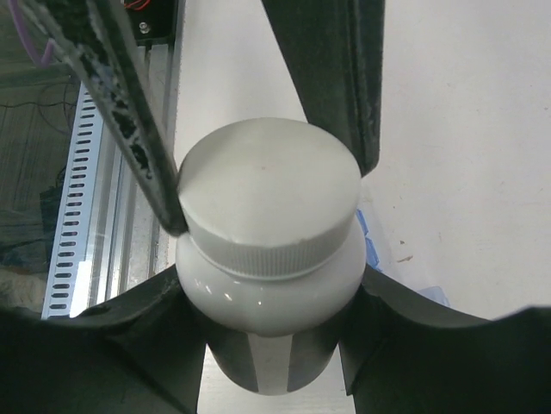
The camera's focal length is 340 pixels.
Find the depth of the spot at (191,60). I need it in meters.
0.40
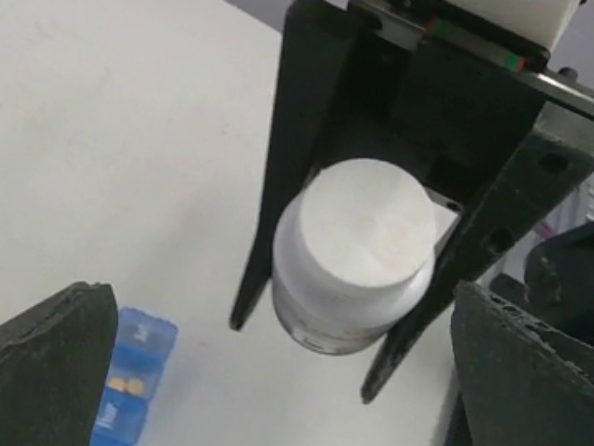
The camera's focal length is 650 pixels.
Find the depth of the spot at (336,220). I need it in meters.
0.18
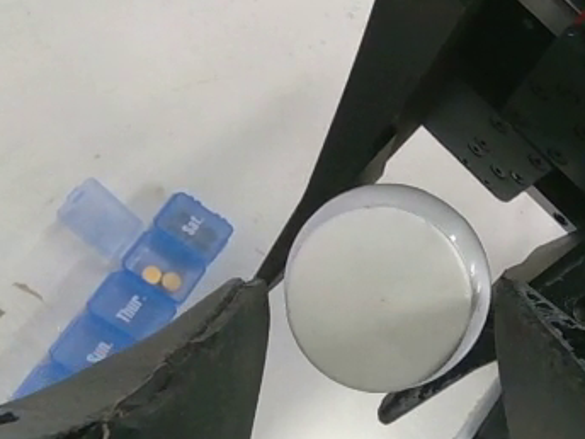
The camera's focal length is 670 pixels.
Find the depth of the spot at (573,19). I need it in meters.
0.13
